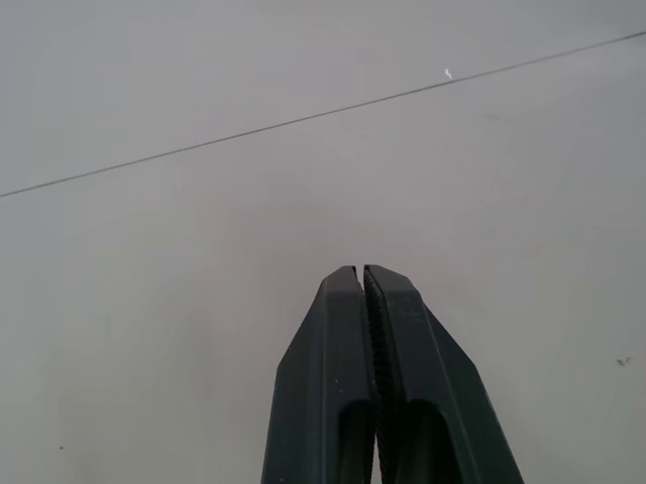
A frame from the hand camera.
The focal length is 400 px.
Roughly how far is point x=399, y=471 from point x=430, y=99 in the actual scene in centimeters? Round it. Spell it out.
Twenty-three centimetres.
For the log: distance between point x=401, y=350 and point x=291, y=125 in centimeters? Round it. Spell it out.
Nineteen centimetres.
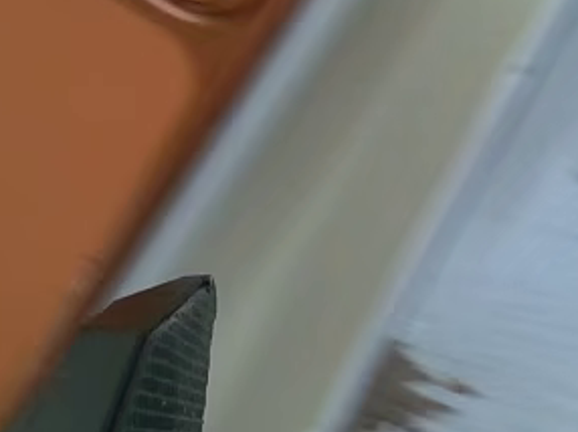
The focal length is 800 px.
Roughly how far is point x=164, y=251 from point x=431, y=293 in the actual scene in centimeters? Round it. Spell it out.
Five centimetres.
For the log: distance between point x=467, y=408 and point x=324, y=180 in centimeters? Round it. Spell it out.
Five centimetres.
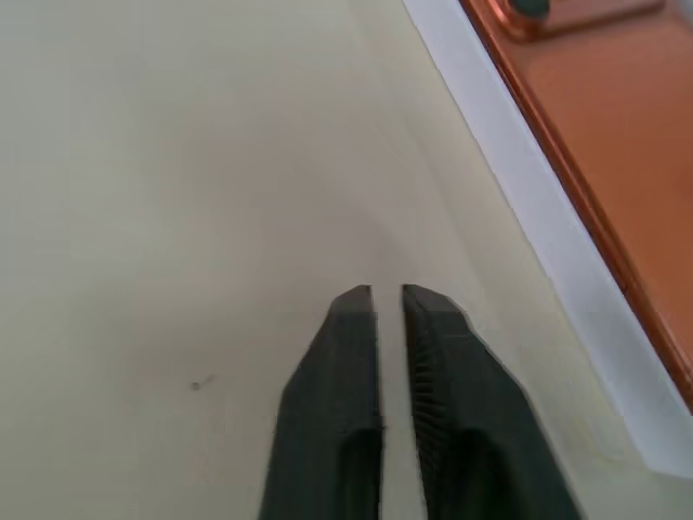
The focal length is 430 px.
Roughly how far is point x=474, y=275 from point x=340, y=340 in the actual scene in centimeters? Round it. Spell it out.
Six centimetres.
For the log: distance between point x=455, y=197 and point x=484, y=301 in centimeters? Round it. Spell it out.
Three centimetres.
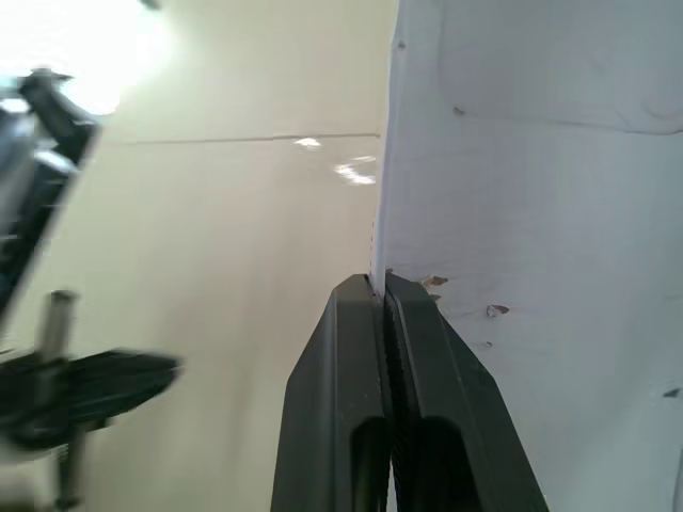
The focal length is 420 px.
Roughly how far is point x=610, y=131 from point x=448, y=297 in the actual scene in centimeters? Round it. Spell it out.
Eight centimetres.
For the log: distance between point x=535, y=261 and point x=478, y=257 in centimeters? Round it. Spell it out.
Two centimetres.
